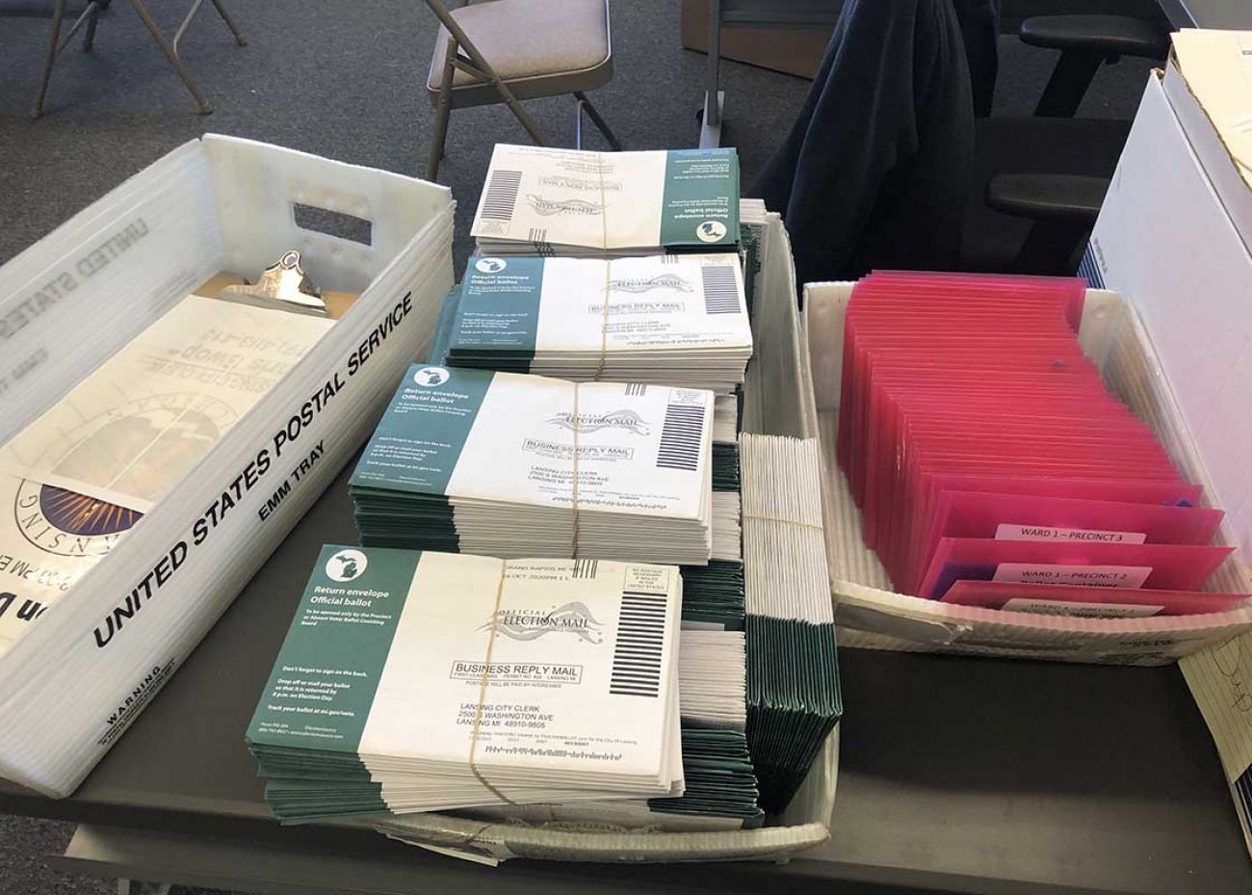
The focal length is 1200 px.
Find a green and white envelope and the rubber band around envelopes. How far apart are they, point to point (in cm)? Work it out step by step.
Green and white envelope: at (472, 685), depth ≈ 68.2 cm
Rubber band around envelopes: at (483, 687), depth ≈ 68.1 cm
Gap in the image plane ≈ 0.7 cm
Depth gap = 68.2 - 68.1 = 0.1 cm
Distance = sqrt(gap in the image plane^2 + depth gap^2) = sqrt(0.7^2 + 0.1^2) = 0.7 cm
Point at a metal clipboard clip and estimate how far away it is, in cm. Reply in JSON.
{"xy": [280, 289], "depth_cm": 109.0}
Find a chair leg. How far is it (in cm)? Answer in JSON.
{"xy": [442, 113], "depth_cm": 177.8}
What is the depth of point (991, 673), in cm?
82.9
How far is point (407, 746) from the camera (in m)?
0.660
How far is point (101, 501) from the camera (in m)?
0.914
